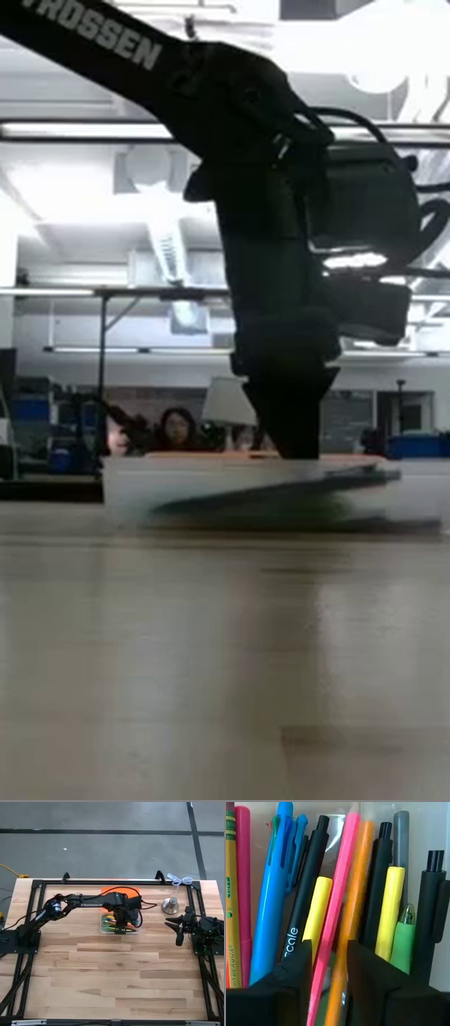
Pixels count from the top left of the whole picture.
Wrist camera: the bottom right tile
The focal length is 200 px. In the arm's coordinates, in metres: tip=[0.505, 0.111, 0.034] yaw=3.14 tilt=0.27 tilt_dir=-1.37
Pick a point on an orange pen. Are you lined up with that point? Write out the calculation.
Orange pen: pixel (355, 889)
Where the gripper would land: (332, 950)
Gap right in the picture ≈ 0.012 m
Gap up in the picture ≈ 0.034 m
Picture right, in the arm's axes = (cos(yaw), sin(yaw)) = (cos(3.14), sin(3.14)) = (-1.000, 0.002)
Picture up, in the arm's axes = (-sin(yaw), cos(yaw)) = (-0.002, -1.000)
Move = gap right × picture right + gap up × picture up = 0.012 × (-1.000, 0.002) + 0.034 × (-0.002, -1.000) = (-0.012, -0.034) m
Target = tip + move = (0.505, 0.111) + (-0.012, -0.034) = (0.493, 0.077) m
Length of the move = √((-0.012)² + (-0.034)²) = 0.036 m
Lined up (within 0.02 m)? 0.036 ≥ 0.02, so no
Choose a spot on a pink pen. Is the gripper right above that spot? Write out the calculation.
Pink pen: pixel (332, 908)
Where the gripper would land: (332, 950)
Gap right in the picture ≈ 0.000 m
Gap up in the picture ≈ 0.023 m
Picture right, in the arm's axes = (cos(yaw), sin(yaw)) = (cos(3.14), sin(3.14)) = (-1.000, 0.002)
Picture up, in the arm's axes = (-sin(yaw), cos(yaw)) = (-0.002, -1.000)
Move = gap right × picture right + gap up × picture up = 0.000 × (-1.000, 0.002) + 0.023 × (-0.002, -1.000) = (0.000, -0.023) m
Target = tip + move = (0.505, 0.111) + (0.000, -0.023) = (0.505, 0.088) m
Length of the move = √(0.000² + (-0.023)²) = 0.023 m
Lined up (within 0.02 m)? 0.023 ≥ 0.02, so no
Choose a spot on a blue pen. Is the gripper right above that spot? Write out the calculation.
Blue pen: pixel (271, 895)
Where the gripper would land: (332, 950)
Gap right in the picture ≈ -0.033 m
Gap up in the picture ≈ 0.030 m
Picture right, in the arm's axes = (cos(yaw), sin(yaw)) = (cos(3.14), sin(3.14)) = (-1.000, 0.002)
Picture up, in the arm's axes = (-sin(yaw), cos(yaw)) = (-0.002, -1.000)
Move = gap right × picture right + gap up × picture up = -0.033 × (-1.000, 0.002) + 0.030 × (-0.002, -1.000) = (0.033, -0.030) m
Target = tip + move = (0.505, 0.111) + (0.033, -0.030) = (0.538, 0.081) m
Length of the move = √(0.033² + (-0.030)²) = 0.045 m
Lined up (within 0.02 m)? 0.045 ≥ 0.02, so no
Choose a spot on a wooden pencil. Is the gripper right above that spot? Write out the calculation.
Wooden pencil: pixel (228, 895)
Where the gripper would land: (332, 950)
Gap right in the picture ≈ -0.057 m
Gap up in the picture ≈ 0.031 m
Picture right, in the arm's axes = (cos(yaw), sin(yaw)) = (cos(3.14), sin(3.14)) = (-1.000, 0.002)
Picture up, in the arm's axes = (-sin(yaw), cos(yaw)) = (-0.002, -1.000)
Move = gap right × picture right + gap up × picture up = -0.057 × (-1.000, 0.002) + 0.031 × (-0.002, -1.000) = (0.057, -0.031) m
Target = tip + move = (0.505, 0.111) + (0.057, -0.031) = (0.562, 0.080) m
Length of the move = √(0.057² + (-0.031)²) = 0.065 m
Lined up (within 0.02 m)? 0.065 ≥ 0.02, so no
